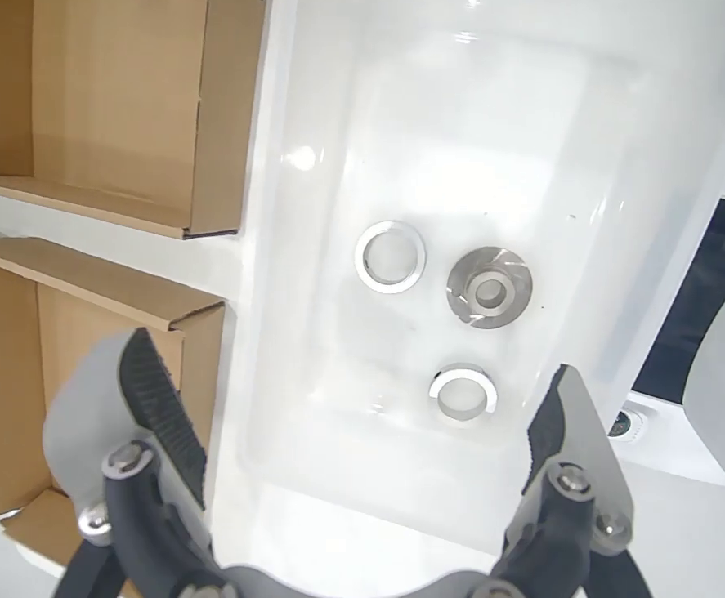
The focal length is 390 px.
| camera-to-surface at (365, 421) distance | 12.5 inches. |
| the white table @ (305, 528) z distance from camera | 14.0 inches. |
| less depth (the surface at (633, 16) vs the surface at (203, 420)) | The surface at (633, 16). |
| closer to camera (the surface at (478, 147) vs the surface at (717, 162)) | The surface at (717, 162). |
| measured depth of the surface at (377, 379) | 12.1 inches. |
